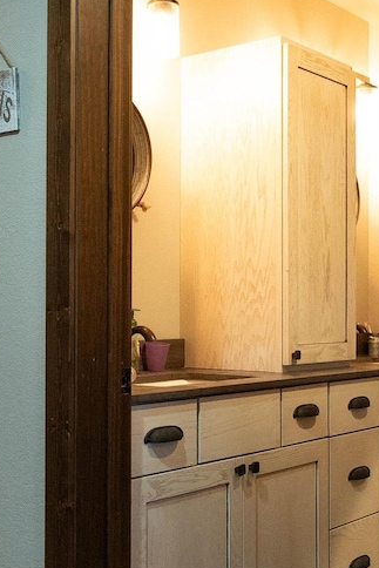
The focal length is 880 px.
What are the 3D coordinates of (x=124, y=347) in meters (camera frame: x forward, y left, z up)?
(1.97, 0.14, -0.14)

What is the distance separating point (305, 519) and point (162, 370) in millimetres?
661

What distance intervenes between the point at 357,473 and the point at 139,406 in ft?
3.84

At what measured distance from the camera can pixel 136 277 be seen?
9.77 feet

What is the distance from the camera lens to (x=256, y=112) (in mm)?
2945

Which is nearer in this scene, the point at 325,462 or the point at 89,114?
the point at 89,114

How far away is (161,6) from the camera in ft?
9.58

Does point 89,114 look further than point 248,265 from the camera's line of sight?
No

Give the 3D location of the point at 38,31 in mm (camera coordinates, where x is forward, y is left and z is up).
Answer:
(1939, 331, 552)

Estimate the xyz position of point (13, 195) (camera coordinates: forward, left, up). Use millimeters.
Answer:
(1985, 395, 199)

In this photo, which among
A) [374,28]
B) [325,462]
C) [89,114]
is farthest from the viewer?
[374,28]

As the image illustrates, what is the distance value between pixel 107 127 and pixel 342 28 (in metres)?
2.45

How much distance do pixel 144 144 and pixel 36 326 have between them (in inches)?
47.3

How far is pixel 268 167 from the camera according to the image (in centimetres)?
290

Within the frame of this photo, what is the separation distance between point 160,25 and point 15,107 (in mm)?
1131

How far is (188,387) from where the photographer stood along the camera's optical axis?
2.28 m

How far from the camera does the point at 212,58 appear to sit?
121 inches

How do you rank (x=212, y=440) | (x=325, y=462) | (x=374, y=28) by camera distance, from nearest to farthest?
(x=212, y=440) < (x=325, y=462) < (x=374, y=28)

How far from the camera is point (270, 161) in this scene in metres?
2.90

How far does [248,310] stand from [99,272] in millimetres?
1131

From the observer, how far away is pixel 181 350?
10.1ft

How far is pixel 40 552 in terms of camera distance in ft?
6.25

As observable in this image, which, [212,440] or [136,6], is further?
[136,6]
